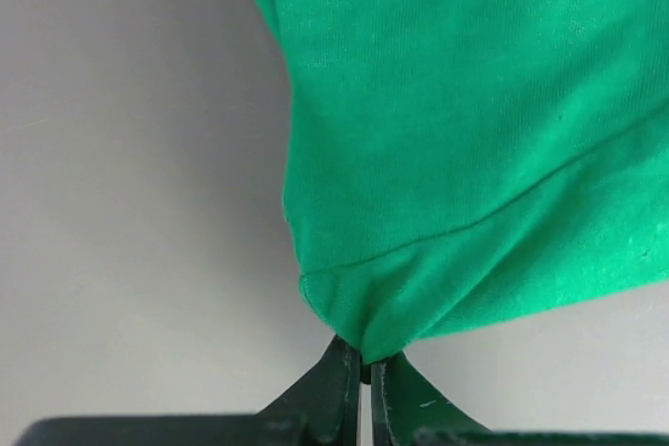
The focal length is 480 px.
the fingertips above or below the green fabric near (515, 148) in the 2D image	below
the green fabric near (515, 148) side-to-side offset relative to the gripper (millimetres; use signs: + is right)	+37
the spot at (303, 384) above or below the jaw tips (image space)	below
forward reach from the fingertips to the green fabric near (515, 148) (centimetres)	2.0
